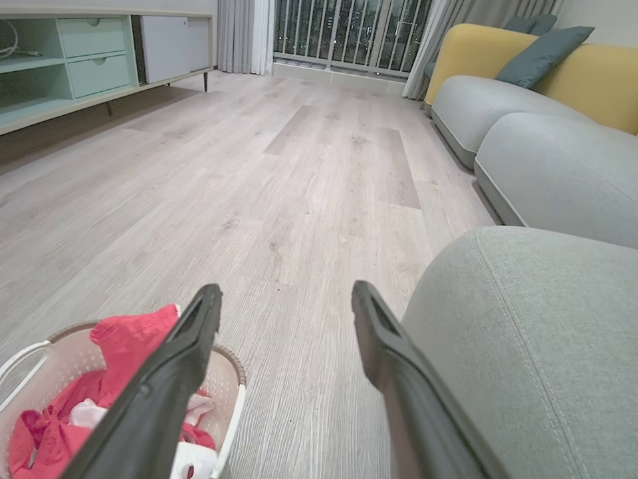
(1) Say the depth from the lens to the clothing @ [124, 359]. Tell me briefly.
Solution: 1.5 ft from the camera.
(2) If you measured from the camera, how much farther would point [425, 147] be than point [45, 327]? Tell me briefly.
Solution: Roughly 5.1 ft.
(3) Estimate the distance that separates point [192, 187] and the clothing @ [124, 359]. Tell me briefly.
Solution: Roughly 2.9 ft in a straight line.
